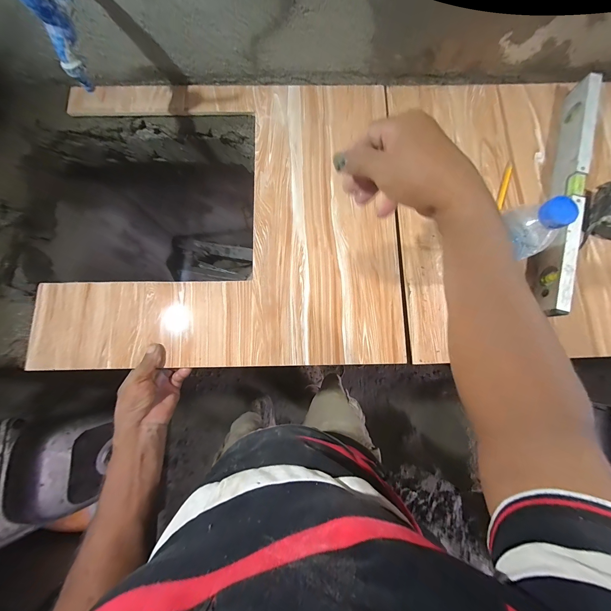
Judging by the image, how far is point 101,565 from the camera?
0.312 metres

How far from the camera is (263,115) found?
1.729 ft

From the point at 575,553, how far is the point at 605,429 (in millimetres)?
1998

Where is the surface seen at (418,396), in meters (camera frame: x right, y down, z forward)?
(0.564, 0.451, 1.336)

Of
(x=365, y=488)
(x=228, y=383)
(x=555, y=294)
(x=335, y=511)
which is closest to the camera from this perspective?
(x=335, y=511)

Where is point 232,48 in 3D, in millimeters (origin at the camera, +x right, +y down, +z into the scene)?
(-136, -475, 495)

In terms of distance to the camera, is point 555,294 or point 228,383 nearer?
point 555,294

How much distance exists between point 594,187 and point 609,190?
37mm

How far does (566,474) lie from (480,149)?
22.34 inches

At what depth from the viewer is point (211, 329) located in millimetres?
446

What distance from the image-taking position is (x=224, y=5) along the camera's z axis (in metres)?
0.433

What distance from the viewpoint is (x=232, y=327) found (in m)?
0.448

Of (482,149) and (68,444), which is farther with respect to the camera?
(68,444)

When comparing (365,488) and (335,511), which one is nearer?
(335,511)

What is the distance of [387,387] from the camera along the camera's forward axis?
142.6cm

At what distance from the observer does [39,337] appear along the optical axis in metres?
0.448

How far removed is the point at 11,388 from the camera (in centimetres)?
55.8

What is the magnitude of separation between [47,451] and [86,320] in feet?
2.473

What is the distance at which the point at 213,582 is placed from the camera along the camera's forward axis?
0.189 metres

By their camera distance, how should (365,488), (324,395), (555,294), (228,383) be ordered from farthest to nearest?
(228,383)
(324,395)
(555,294)
(365,488)

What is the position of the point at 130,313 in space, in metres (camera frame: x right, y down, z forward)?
(-0.295, 0.014, 0.451)

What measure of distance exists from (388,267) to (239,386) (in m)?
1.147
